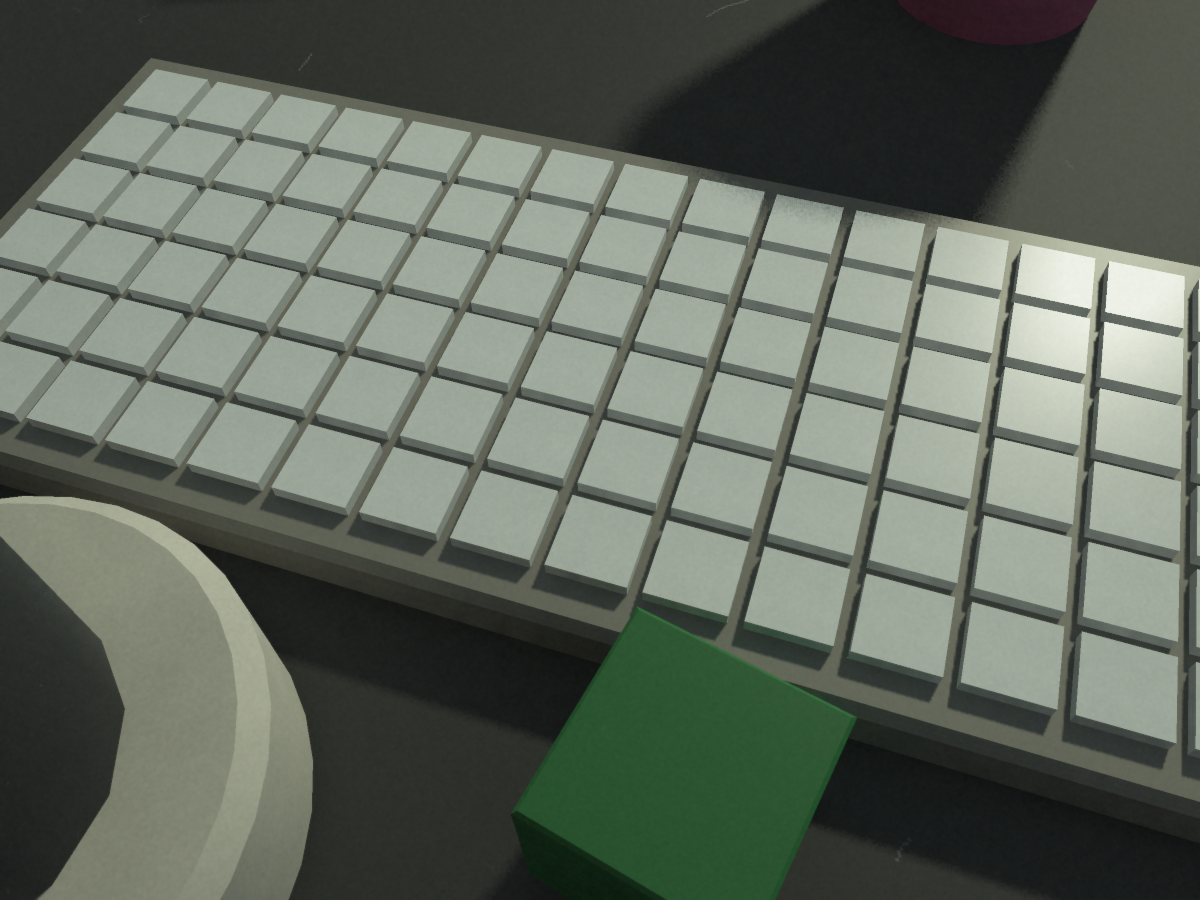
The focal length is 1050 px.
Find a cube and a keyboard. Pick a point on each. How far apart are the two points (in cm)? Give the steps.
Cube: at (678, 775), depth ≈ 15.1 cm
Keyboard: at (636, 413), depth ≈ 21.4 cm
Gap in the image plane ≈ 5.5 cm
Depth gap = 21.4 - 15.1 = 6.3 cm
Distance = √(gap in the image plane² + depth gap²) = √(5.5² + 6.3²) = 8.4 cm
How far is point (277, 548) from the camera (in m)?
0.204
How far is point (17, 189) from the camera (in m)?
0.282
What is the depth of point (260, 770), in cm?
15.9
